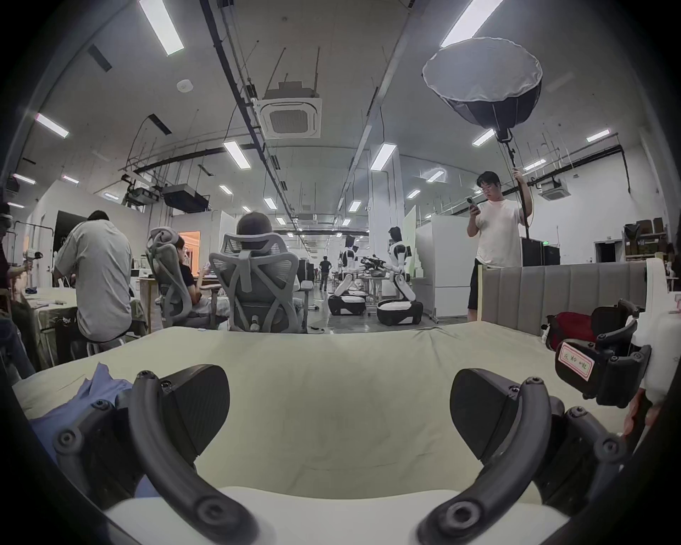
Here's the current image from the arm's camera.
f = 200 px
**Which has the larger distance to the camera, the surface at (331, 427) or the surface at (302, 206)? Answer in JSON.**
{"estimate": "surface at (302, 206)"}

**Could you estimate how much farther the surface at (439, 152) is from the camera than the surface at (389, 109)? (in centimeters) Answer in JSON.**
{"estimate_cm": 169}

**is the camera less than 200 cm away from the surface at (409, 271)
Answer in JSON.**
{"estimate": false}

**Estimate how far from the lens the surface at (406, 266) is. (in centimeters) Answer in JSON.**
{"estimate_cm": 333}

